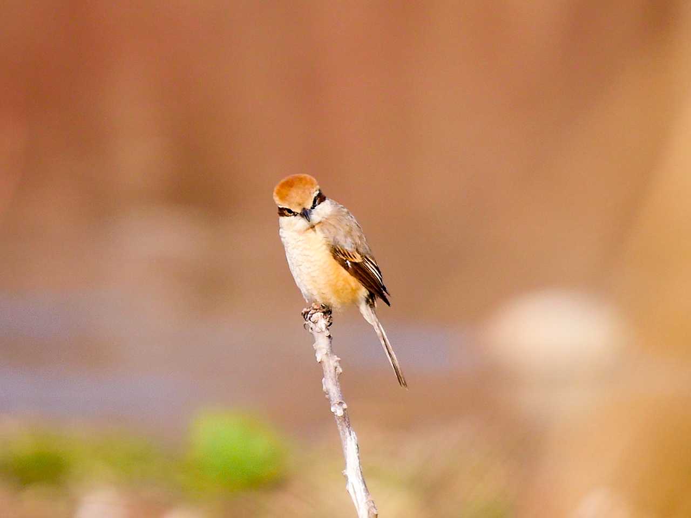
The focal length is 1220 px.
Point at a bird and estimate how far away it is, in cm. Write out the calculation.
Position in the image: (330, 254)
Edge pixels: (284, 178), (406, 387)
Apparent span = √((406 − 284)² + (387 − 178)²) = 242 px
Actual span ≈ 17.5 cm
Distance from the camera = focal length × actual span ÷ apparent span = 1220 × 17.5 ÷ 242 = 88.2 cm
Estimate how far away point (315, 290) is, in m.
0.893
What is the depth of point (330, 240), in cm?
87.2
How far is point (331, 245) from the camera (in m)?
0.873
